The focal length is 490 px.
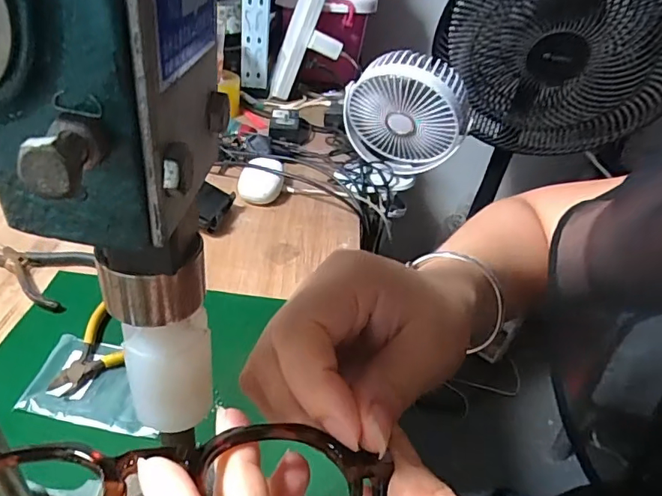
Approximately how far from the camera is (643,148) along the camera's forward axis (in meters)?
1.454

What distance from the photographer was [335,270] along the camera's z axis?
17.1 cm

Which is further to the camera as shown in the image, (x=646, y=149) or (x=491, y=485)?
(x=646, y=149)

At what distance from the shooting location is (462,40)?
1003 millimetres

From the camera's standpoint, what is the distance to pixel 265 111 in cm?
90.4

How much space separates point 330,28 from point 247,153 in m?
0.403

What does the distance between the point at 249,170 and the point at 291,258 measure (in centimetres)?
15.9

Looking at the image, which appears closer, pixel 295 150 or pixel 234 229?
pixel 234 229

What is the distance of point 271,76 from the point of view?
952 millimetres

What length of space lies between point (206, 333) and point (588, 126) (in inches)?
38.37

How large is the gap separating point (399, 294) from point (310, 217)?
17.66 inches

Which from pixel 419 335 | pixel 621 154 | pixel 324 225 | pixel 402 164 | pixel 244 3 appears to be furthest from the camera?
pixel 621 154

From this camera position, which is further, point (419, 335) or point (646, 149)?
point (646, 149)

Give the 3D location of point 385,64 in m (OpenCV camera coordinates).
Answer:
(0.059, -0.217, 0.630)

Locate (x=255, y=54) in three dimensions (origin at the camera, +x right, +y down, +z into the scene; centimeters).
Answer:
(-14.7, -35.4, 93.1)

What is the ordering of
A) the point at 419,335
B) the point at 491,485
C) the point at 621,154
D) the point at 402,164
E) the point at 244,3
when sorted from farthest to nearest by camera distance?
the point at 621,154 > the point at 244,3 > the point at 402,164 > the point at 491,485 > the point at 419,335

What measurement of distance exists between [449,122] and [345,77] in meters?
0.404

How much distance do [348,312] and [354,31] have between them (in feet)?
3.063

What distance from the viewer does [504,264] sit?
0.308 m

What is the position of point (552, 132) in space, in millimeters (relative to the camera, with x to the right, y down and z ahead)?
(401, -211, 1025)

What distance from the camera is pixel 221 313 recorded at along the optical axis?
1.479 ft

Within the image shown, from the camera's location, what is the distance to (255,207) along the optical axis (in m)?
0.620

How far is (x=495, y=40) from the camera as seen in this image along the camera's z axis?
939 mm
